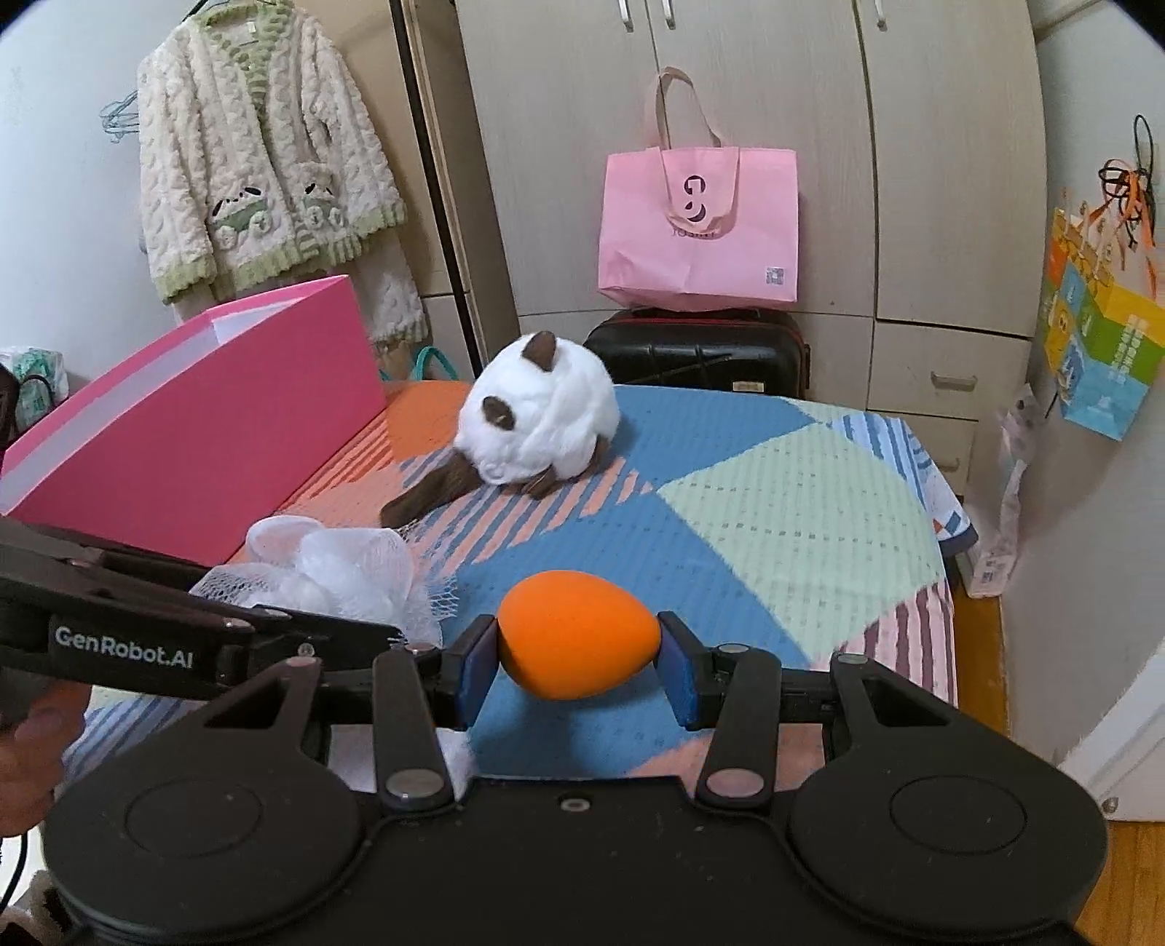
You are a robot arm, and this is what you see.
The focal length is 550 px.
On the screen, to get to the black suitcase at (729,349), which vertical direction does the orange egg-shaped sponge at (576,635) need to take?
Up
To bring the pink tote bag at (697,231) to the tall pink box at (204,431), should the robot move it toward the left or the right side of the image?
Left
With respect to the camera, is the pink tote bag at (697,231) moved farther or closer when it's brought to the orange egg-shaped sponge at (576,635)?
Closer
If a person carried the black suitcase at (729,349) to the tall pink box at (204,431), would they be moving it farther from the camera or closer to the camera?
Closer
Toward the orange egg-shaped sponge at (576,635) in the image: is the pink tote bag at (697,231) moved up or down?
Down
